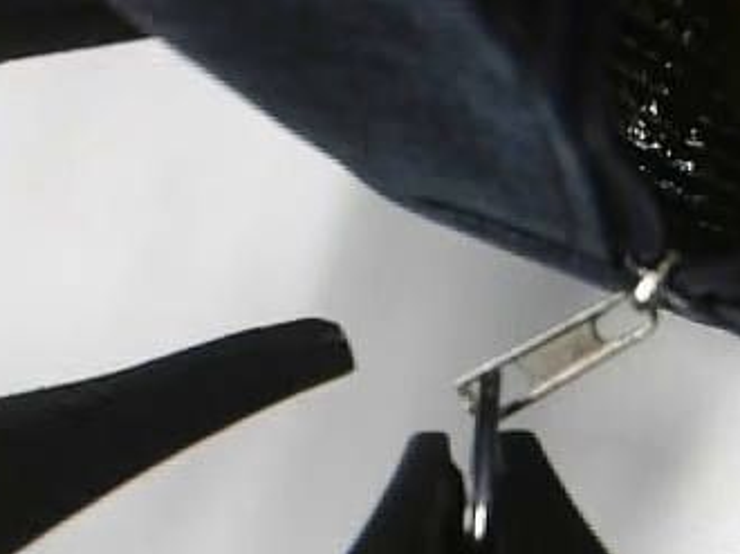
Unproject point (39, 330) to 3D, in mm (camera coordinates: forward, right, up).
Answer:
(324, -93, -15)

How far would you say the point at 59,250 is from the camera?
326mm

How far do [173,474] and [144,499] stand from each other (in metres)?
0.011

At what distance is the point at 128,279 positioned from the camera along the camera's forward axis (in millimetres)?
310

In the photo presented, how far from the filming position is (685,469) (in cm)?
21.7

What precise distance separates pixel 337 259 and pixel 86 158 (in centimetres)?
9.5

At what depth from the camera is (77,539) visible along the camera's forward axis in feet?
0.987

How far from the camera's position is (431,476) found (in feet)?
0.343

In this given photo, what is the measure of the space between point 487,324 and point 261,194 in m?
0.076

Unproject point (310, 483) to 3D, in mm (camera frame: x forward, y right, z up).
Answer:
(265, -14, -49)

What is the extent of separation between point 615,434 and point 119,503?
5.42 inches

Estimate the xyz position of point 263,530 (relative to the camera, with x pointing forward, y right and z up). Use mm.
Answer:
(269, -25, -61)

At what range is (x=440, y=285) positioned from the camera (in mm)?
257

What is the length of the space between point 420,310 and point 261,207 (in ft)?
0.187

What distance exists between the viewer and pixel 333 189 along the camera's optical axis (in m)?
0.278

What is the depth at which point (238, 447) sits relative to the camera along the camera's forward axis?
10.97 inches

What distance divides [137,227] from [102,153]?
28mm

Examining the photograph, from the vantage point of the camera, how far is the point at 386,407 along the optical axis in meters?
0.258
